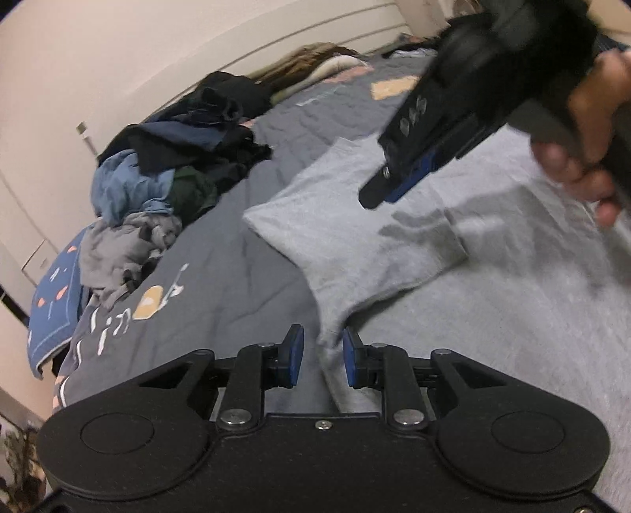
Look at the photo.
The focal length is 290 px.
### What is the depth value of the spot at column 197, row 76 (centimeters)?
124.2

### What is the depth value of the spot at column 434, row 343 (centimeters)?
16.2

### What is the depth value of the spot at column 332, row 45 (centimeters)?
122.2

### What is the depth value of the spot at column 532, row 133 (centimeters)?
10.3

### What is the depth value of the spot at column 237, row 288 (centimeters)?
28.8

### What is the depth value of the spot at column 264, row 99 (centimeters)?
107.9

